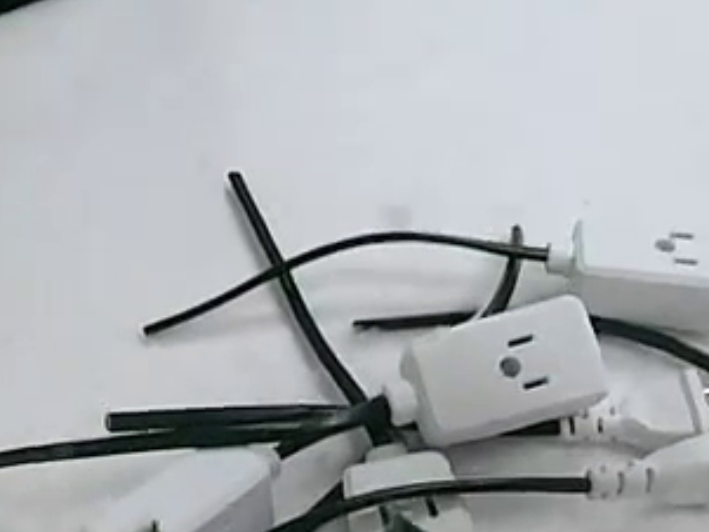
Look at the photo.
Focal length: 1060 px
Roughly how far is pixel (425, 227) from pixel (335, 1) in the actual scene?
0.141 m
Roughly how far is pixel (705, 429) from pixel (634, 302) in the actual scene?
0.045 m
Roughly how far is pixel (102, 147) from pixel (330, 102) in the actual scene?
0.088 m
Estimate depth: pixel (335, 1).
0.456 m
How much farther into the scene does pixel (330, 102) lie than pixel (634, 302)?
0.093 m
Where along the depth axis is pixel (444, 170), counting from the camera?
0.378 m
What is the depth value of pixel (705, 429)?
0.286 m
